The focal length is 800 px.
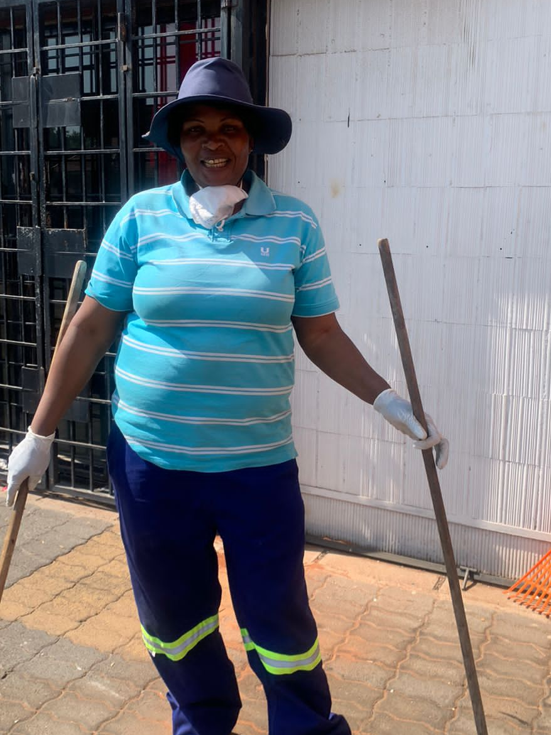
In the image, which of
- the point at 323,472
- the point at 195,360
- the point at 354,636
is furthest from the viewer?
the point at 323,472

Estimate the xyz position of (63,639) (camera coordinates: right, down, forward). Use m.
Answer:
(-0.89, 1.15, 3.47)

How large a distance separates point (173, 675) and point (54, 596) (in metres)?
1.43

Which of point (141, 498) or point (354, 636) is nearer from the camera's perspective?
point (141, 498)

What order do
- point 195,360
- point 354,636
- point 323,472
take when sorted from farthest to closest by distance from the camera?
1. point 323,472
2. point 354,636
3. point 195,360

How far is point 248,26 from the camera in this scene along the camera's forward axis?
3.85 meters

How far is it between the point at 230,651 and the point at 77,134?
9.49 ft

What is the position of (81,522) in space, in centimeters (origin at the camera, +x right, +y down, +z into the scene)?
(-110, 88, 462)

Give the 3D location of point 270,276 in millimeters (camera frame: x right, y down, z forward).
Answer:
(-14, -255, 2229)

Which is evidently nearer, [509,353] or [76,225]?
[509,353]

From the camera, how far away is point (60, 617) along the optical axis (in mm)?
3643

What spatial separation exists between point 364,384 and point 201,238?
2.19 feet

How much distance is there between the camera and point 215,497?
2362 millimetres

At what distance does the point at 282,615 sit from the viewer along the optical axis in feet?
7.87

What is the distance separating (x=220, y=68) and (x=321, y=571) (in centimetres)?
255

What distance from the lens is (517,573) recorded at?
383cm

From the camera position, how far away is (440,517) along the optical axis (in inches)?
91.7

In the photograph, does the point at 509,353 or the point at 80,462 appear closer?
the point at 509,353

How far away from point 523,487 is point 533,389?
0.47 m

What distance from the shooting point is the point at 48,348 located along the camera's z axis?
4760 millimetres

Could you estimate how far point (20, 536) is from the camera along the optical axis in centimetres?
439

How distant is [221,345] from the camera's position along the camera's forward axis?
2242 millimetres

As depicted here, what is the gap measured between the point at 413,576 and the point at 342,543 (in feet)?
1.45
